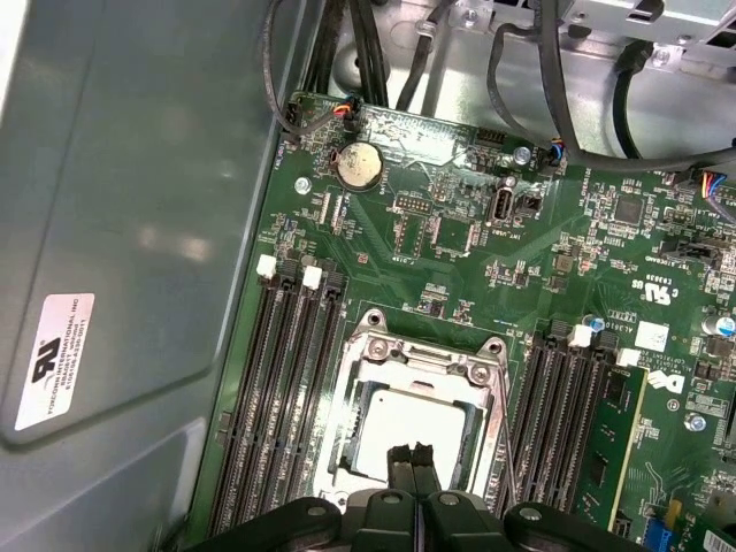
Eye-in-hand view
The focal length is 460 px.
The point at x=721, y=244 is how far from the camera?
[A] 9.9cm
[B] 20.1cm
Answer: B
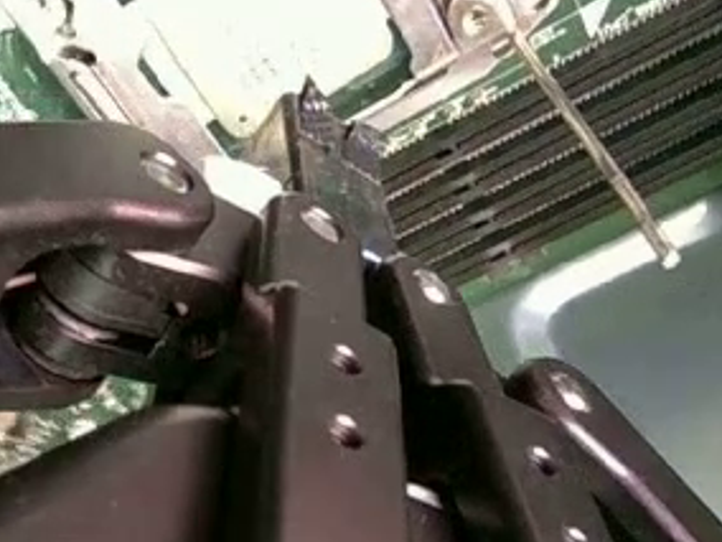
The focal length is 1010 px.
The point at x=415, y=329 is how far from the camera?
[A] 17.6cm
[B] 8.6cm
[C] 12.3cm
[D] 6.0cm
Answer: C
